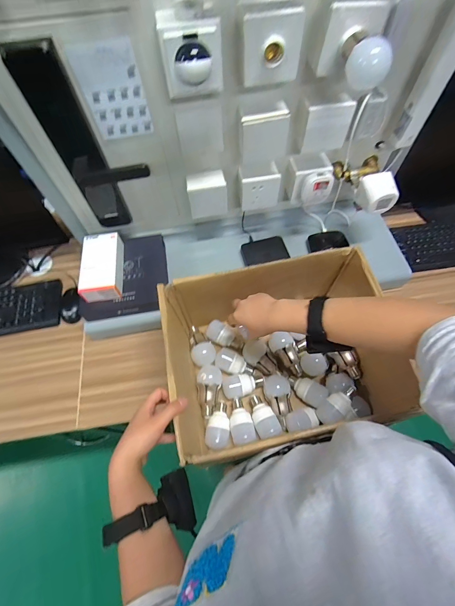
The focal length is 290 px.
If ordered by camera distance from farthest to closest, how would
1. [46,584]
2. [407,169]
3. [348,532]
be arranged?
[46,584] > [407,169] > [348,532]

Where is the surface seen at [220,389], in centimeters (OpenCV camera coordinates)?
(-1.5, 19.6, 66.0)

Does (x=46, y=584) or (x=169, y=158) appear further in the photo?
(x=46, y=584)

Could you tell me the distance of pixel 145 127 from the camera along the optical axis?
0.568 m

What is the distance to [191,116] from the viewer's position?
0.548 m

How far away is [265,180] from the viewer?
0.663 metres

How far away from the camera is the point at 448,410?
0.785ft

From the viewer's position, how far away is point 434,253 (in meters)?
0.854

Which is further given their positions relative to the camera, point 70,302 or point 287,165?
point 70,302

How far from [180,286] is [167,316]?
2.79 inches

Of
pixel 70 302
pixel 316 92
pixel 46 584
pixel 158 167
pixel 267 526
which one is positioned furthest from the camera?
pixel 46 584

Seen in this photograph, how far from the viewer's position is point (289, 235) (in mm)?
837

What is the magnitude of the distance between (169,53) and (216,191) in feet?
0.886

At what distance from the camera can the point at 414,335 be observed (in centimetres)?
34.8

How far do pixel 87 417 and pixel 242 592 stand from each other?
61.4cm

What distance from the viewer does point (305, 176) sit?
66.3 centimetres

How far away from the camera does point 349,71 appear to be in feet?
1.412

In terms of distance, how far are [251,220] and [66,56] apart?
0.502 metres

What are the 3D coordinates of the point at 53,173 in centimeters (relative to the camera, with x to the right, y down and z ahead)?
(-36.5, -27.2, 61.6)

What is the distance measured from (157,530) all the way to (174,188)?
0.660 meters

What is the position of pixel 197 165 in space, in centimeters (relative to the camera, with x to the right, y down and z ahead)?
(-6.7, -30.6, 64.9)

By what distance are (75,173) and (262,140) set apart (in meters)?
0.447

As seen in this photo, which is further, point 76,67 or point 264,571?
point 76,67
